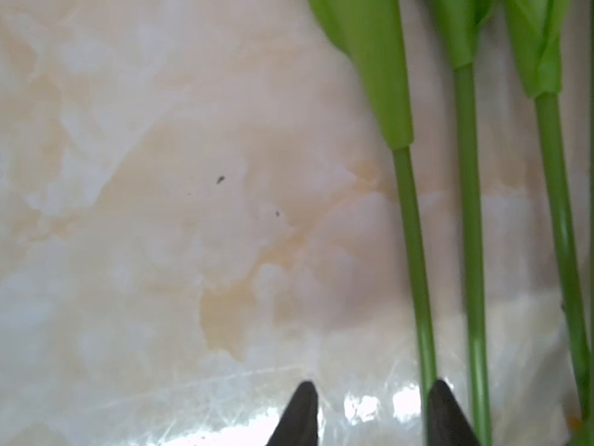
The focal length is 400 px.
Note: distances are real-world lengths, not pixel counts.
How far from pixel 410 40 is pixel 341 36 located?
18mm

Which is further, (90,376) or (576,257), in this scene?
(90,376)

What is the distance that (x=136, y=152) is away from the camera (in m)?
0.108

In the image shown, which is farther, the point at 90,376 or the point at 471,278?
the point at 90,376

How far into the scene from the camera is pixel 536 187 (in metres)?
0.098

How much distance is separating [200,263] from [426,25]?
0.268ft

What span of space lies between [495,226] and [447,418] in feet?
0.155

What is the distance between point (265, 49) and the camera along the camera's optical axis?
3.87 inches

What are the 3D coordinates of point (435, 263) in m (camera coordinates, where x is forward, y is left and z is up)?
(0.107, -0.038, -0.010)

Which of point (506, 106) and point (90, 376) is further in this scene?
point (90, 376)

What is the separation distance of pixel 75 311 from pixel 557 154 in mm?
127

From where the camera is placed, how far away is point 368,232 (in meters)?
0.107

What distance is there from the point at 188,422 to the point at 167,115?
0.079m

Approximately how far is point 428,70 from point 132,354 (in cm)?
10.5

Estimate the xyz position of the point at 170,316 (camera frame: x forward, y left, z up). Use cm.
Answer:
(11.9, 3.2, -2.3)

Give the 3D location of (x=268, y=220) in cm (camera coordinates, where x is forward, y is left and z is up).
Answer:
(10.9, 0.6, 0.1)

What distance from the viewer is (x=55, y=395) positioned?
0.128m

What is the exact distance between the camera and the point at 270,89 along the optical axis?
10.0 centimetres

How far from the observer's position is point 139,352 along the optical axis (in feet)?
0.402

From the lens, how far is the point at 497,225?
4.00 inches

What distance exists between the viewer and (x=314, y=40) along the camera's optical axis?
9.6 cm
